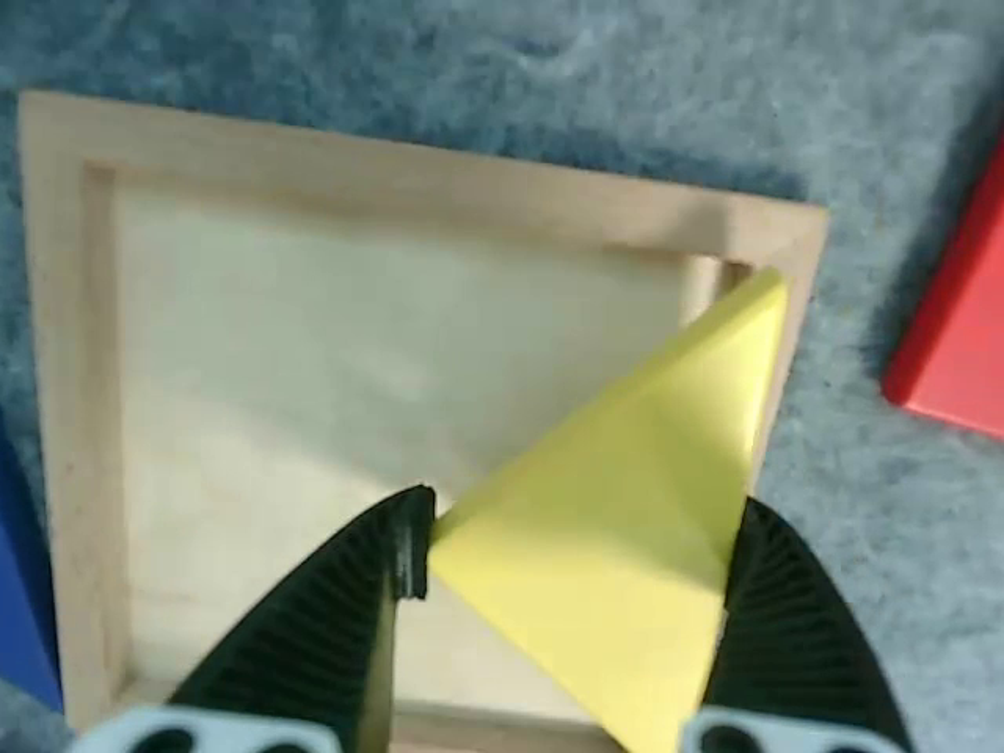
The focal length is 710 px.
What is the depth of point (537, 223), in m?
0.11
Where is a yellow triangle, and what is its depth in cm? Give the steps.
Location: (590, 549)
Edge pixels: (502, 469), (739, 518)
Apparent span = √((739 − 502)² + (518 − 469)²) = 242 px
Real span ≈ 3.6 cm
Depth = focal length × real span / apparent span = 710 × 3.6 / 242 = 10.6 cm
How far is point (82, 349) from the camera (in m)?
0.12
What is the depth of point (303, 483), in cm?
13.0
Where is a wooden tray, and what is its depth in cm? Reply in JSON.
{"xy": [294, 322], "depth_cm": 12.1}
